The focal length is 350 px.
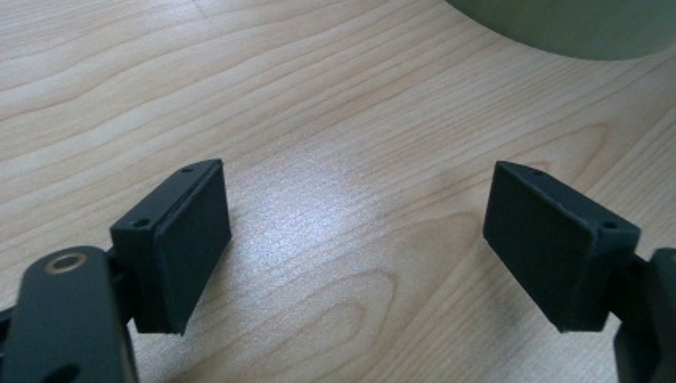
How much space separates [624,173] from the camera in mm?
134

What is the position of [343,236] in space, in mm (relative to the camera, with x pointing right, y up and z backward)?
(2, -14, -109)

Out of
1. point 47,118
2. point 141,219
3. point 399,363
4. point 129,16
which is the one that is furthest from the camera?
point 129,16

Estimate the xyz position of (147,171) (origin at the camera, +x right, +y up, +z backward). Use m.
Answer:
(-0.062, 0.006, -0.112)

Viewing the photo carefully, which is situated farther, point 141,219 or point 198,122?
point 198,122

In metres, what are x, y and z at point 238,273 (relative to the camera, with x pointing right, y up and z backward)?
(-0.029, -0.024, -0.100)

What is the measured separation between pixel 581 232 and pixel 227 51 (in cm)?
13.3

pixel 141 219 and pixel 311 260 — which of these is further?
pixel 311 260

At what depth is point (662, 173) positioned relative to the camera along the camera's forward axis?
0.447 ft

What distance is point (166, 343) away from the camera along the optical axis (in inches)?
3.54

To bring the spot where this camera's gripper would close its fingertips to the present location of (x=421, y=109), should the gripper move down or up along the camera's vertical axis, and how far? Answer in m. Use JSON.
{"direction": "up", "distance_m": 0.028}

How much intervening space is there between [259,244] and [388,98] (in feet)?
0.250

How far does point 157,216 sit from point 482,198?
0.334ft

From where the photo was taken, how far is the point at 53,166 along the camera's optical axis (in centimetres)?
10.9

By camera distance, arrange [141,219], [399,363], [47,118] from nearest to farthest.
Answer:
[141,219]
[399,363]
[47,118]

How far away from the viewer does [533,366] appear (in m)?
0.097

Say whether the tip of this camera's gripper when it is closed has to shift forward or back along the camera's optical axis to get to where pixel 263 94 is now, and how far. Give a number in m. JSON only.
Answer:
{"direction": "forward", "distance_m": 0.023}

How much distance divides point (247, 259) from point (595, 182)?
0.130 meters

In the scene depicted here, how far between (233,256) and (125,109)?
6.8 centimetres

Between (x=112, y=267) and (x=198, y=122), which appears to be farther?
(x=198, y=122)

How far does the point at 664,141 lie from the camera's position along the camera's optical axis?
14.4 centimetres

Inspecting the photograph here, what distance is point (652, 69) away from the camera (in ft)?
0.543

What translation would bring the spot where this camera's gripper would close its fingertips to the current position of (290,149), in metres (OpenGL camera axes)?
(-0.021, 0.010, -0.014)

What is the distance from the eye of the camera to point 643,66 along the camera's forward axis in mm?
166

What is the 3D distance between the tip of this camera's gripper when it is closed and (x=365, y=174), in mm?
14

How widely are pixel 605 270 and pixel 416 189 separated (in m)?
0.061

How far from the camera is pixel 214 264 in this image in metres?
0.096
